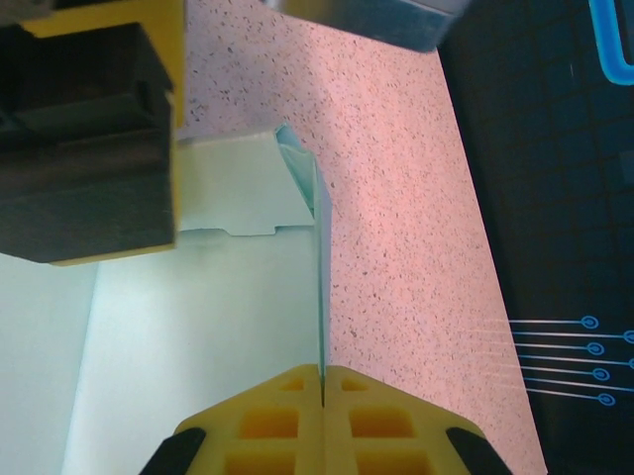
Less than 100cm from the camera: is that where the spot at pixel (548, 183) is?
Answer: Yes.
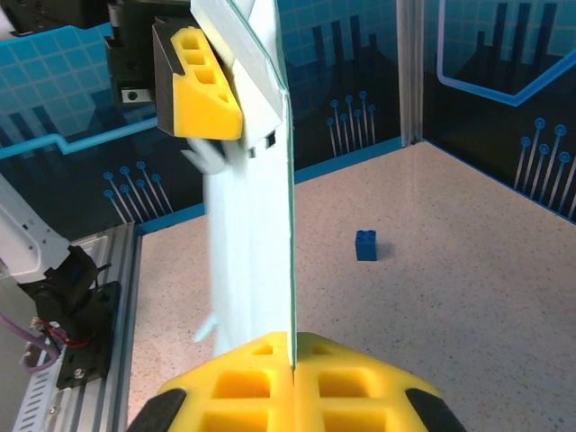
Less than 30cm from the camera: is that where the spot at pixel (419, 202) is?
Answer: No.
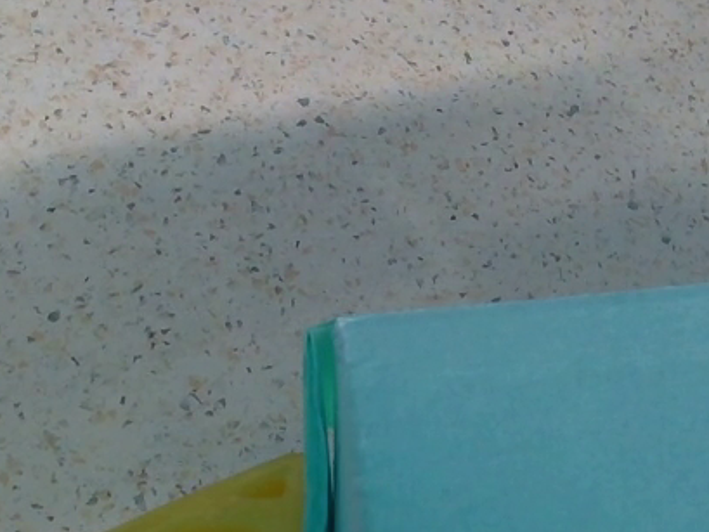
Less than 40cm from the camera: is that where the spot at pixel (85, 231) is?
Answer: Yes.
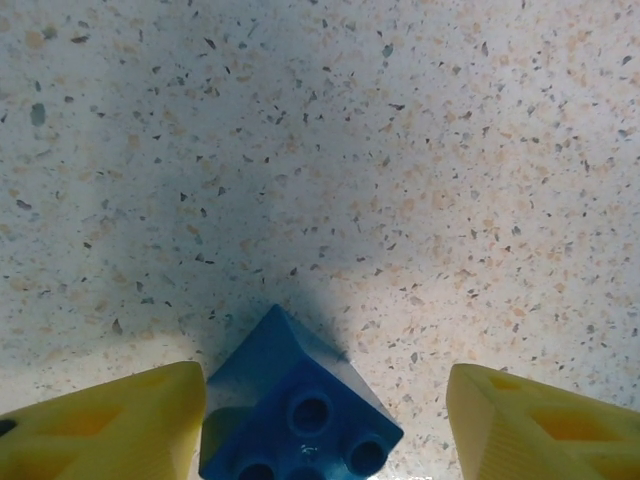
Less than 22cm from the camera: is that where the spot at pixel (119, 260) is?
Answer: Yes.
